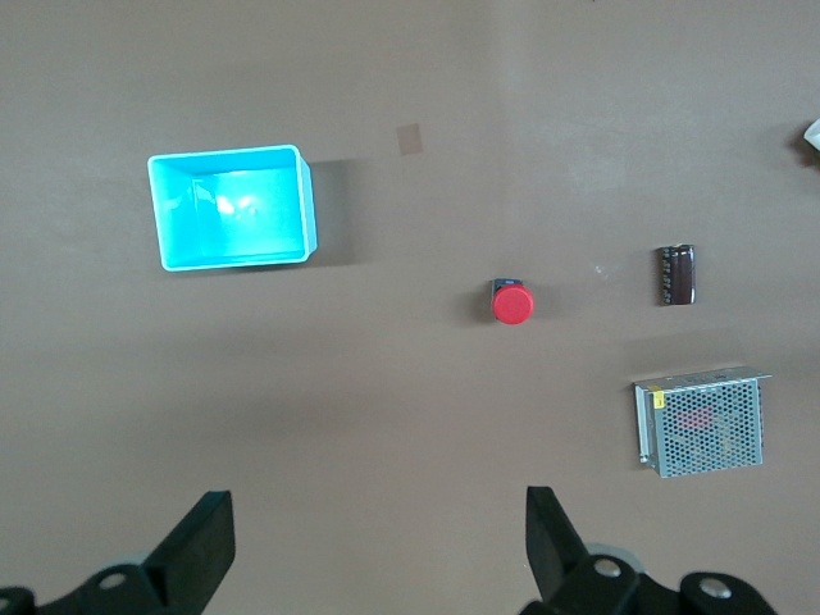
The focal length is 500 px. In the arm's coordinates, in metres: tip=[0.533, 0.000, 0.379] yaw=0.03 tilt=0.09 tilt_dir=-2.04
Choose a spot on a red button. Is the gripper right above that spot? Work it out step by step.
Red button: pixel (514, 301)
Spot straight below the gripper: (419, 311)
Offset right in the image ≈ 0.092 m
Offset up in the image ≈ 0.020 m
Image right, in the arm's axes = (cos(yaw), sin(yaw)) = (cos(0.03), sin(0.03)) = (1.000, 0.030)
Image up, in the arm's axes = (-sin(yaw), cos(yaw)) = (-0.030, 1.000)
Move = offset right × image right + offset up × image up = 0.092 × (1.000, 0.030) + 0.020 × (-0.030, 1.000) = (0.091, 0.023) m
Target = tip + move = (0.533, 0.000) + (0.091, 0.023) = (0.624, 0.023) m
Length of the move = √(0.091² + 0.023²) = 0.094 m
Lined up (within 0.02 m)? 0.094 ≥ 0.02, so no
